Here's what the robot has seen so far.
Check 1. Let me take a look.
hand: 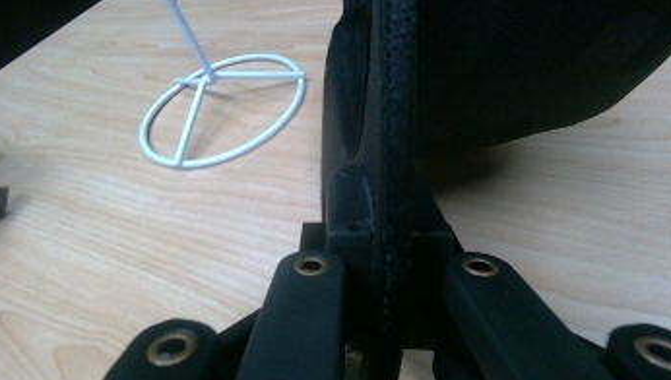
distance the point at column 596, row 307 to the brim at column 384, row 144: 15.2 cm
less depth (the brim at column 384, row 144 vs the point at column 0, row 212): the brim at column 384, row 144
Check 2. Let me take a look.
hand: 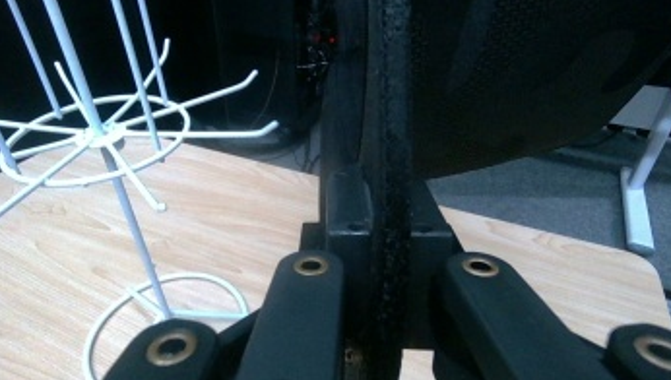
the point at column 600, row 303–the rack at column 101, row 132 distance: 44.0 cm
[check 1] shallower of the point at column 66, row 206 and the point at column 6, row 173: the point at column 66, row 206
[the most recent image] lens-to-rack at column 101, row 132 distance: 24.0 cm
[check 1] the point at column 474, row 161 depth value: 23.5 cm
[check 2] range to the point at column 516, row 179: 170.8 cm
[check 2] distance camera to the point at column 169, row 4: 152.5 cm
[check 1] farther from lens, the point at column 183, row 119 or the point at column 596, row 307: the point at column 183, row 119
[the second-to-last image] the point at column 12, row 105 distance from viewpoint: 43.9 cm
